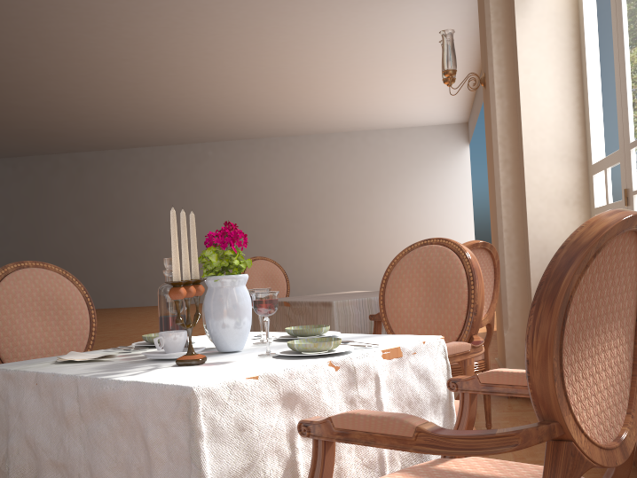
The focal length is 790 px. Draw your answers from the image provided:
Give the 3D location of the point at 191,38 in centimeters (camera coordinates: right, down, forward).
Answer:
(-172, -272, 1083)

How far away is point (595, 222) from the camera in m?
1.17

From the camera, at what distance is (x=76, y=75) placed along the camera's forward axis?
41.1ft

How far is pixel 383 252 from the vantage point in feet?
62.7

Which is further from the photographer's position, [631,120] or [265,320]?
[631,120]

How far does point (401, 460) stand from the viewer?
1734 millimetres

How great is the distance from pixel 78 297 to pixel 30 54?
380 inches

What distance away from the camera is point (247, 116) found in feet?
54.7

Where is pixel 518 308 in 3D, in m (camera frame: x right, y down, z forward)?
(1.18, 0.41, 4.59)

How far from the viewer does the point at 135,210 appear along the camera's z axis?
20.0 m

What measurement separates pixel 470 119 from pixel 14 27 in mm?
10538

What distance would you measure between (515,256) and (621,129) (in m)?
1.22

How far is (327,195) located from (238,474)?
18018mm

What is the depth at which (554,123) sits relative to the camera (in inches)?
173

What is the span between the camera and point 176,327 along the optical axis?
183 centimetres

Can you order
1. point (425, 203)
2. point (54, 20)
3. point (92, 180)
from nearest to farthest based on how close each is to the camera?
point (54, 20) < point (425, 203) < point (92, 180)

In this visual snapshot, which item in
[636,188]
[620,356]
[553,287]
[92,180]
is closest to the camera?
[553,287]

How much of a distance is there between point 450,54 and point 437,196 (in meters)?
14.3

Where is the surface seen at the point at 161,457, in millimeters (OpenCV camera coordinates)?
(-275, 382, 1379)

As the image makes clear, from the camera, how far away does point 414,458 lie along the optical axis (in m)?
1.76

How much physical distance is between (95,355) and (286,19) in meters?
8.93

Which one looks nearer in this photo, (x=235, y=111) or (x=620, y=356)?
(x=620, y=356)

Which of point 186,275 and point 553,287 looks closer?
point 553,287
